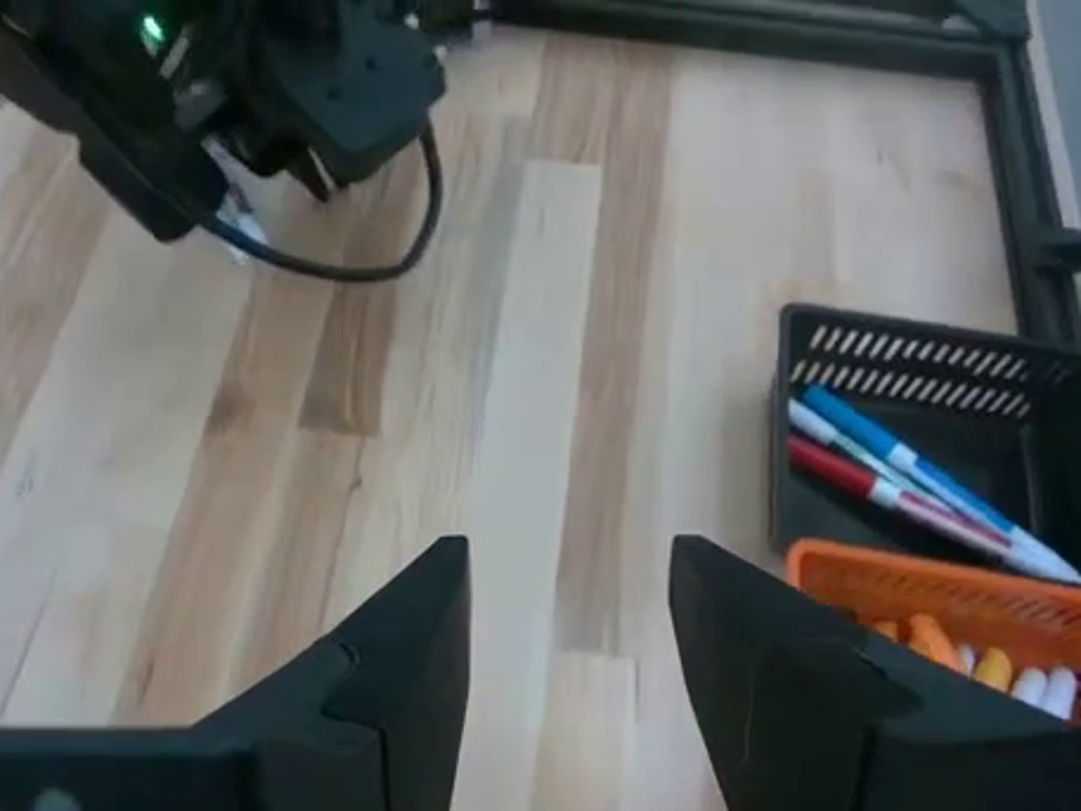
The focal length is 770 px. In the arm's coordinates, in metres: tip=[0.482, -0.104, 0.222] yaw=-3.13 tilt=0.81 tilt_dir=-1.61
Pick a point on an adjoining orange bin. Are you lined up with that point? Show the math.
Adjoining orange bin: at (989, 627)
Going straight down, the gripper lands at: (490, 715)
Gap right in the picture ~ 0.204 m
Gap up in the picture ~ 0.034 m
Picture right, in the arm's axes = (cos(yaw), sin(yaw)) = (cos(-3.13), sin(-3.13)) = (-1.000, -0.012)
Picture up, in the arm's axes = (-sin(yaw), cos(yaw)) = (0.012, -1.000)
Move = gap right * picture right + gap up * picture up = 0.204 * (-1.000, -0.012) + 0.034 * (0.012, -1.000) = (-0.204, -0.036) m
New position = tip + move = (0.482, -0.104) + (-0.204, -0.036) = (0.278, -0.140) m
Length of the move = sqrt((-0.204)**2 + (-0.036)**2) = 0.207 m
Lined up (within 0.02 m)? 0.207 >= 0.02, so no
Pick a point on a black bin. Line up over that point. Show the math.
Black bin: at (980, 462)
Going straight down, the gripper lands at: (490, 715)
Gap right in the picture ~ 0.233 m
Gap up in the picture ~ 0.115 m
Picture right, in the arm's axes = (cos(yaw), sin(yaw)) = (cos(-3.13), sin(-3.13)) = (-1.000, -0.012)
Picture up, in the arm's axes = (-sin(yaw), cos(yaw)) = (0.012, -1.000)
Move = gap right * picture right + gap up * picture up = 0.233 * (-1.000, -0.012) + 0.115 * (0.012, -1.000) = (-0.232, -0.118) m
New position = tip + move = (0.482, -0.104) + (-0.232, -0.118) = (0.250, -0.222) m
Length of the move = sqrt((-0.232)**2 + (-0.118)**2) = 0.260 m
Already lined up (within 0.02 m)? 0.260 >= 0.02, so no
